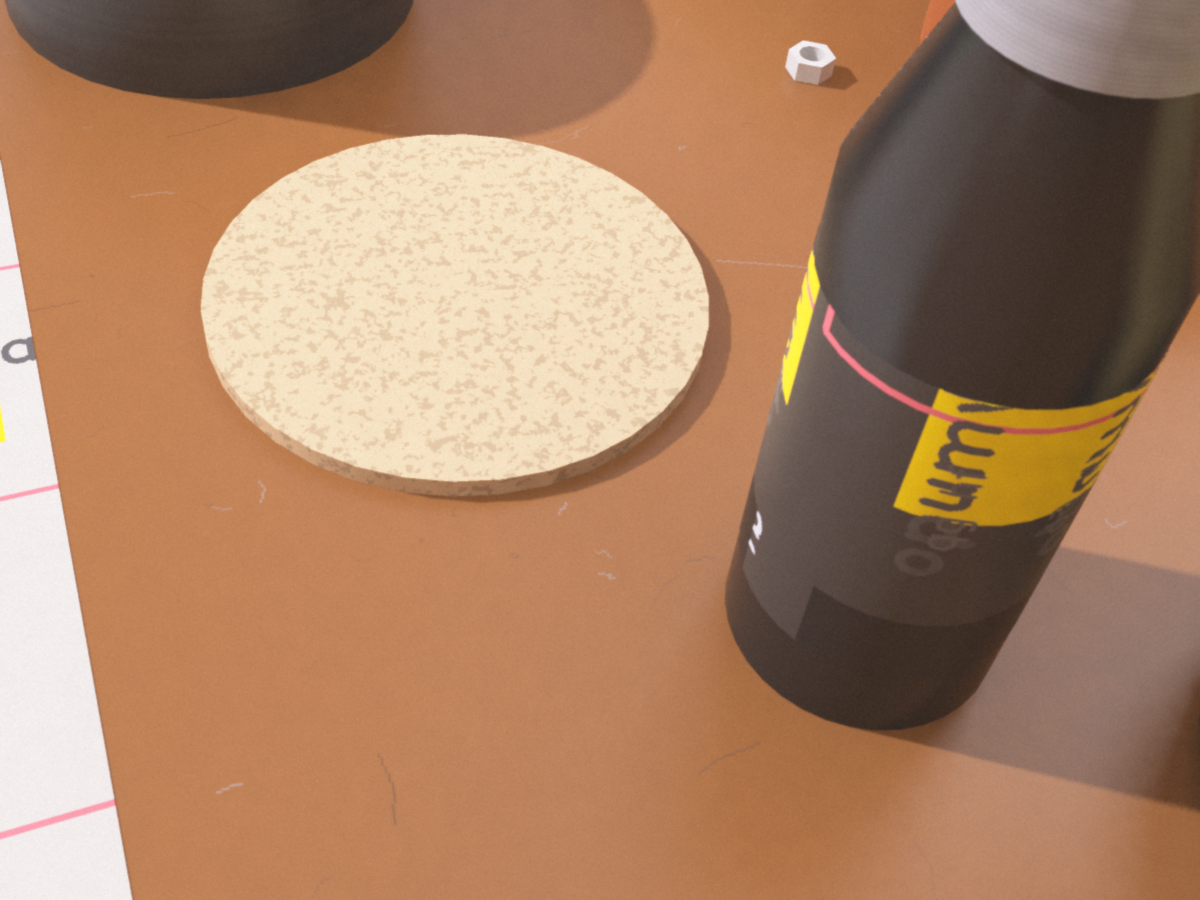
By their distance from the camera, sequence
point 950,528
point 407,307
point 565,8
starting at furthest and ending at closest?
1. point 565,8
2. point 407,307
3. point 950,528

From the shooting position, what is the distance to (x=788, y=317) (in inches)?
10.55

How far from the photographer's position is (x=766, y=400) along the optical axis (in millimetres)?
253

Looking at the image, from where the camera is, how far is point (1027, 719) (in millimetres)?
212

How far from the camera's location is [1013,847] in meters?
0.198

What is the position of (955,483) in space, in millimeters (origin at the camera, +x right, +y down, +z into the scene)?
(43, 4, 164)

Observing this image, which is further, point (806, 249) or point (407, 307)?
point (806, 249)

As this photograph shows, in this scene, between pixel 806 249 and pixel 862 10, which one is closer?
pixel 806 249

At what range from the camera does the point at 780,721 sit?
209mm

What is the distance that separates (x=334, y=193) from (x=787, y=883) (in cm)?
16.1

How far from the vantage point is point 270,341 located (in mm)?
246

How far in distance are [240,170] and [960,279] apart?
0.183 metres

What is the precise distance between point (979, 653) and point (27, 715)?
5.45 inches

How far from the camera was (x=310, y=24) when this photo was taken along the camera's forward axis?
295mm

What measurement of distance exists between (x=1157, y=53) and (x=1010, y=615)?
0.294 feet

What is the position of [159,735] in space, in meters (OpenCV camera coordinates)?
(-0.064, 0.041, 0.199)

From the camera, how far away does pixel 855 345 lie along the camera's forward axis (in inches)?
6.30
